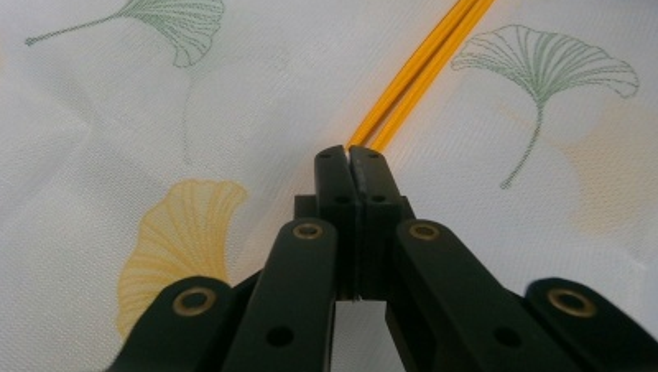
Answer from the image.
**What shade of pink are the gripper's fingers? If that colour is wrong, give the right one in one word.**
Black

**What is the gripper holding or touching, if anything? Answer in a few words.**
Apparently a thin orange-yellow cord

**What's the distance from my viewpoint to the spot at x=418, y=73? Tell me briefly.**
Looks like 13 cm.

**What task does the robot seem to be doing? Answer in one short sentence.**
The robot seems to be grasping or handling a thin cord on a patterned cloth.

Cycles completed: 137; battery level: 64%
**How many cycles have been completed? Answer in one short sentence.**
137 cycles have been completed.

